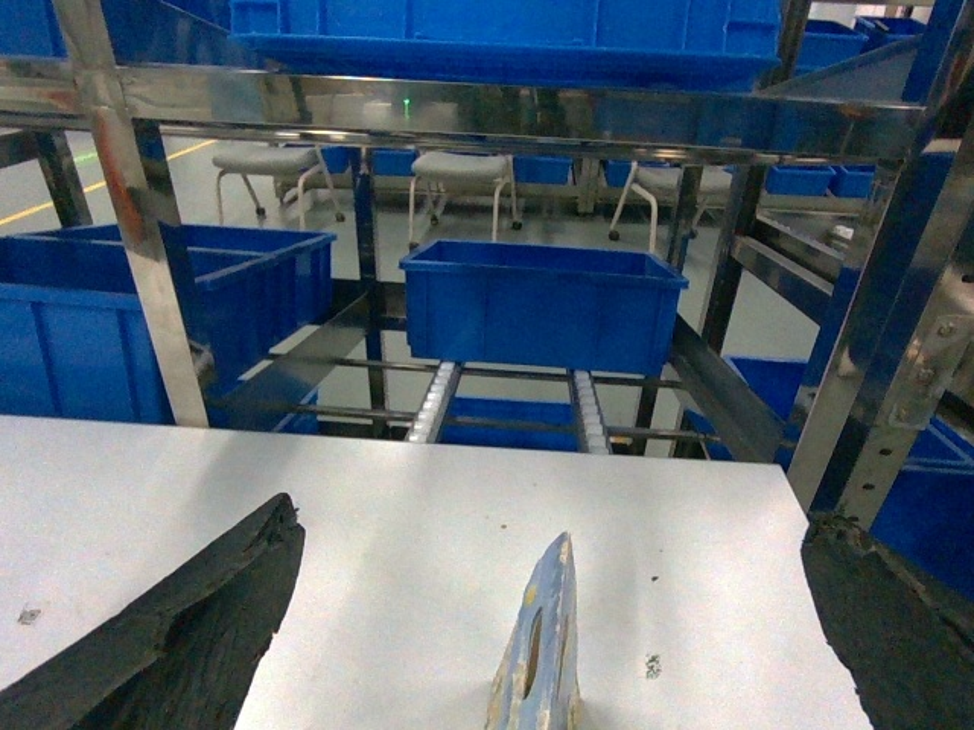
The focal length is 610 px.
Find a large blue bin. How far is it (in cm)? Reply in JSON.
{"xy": [484, 303], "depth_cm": 100.3}
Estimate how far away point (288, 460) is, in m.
0.598
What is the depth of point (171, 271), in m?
0.552
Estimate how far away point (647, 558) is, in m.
0.503
